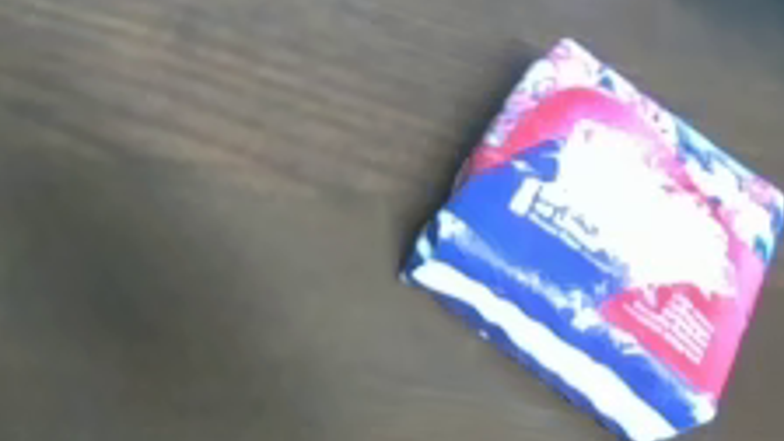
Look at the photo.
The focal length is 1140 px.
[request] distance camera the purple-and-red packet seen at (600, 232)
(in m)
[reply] 0.464 m
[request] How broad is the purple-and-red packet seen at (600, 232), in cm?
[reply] 13.5 cm
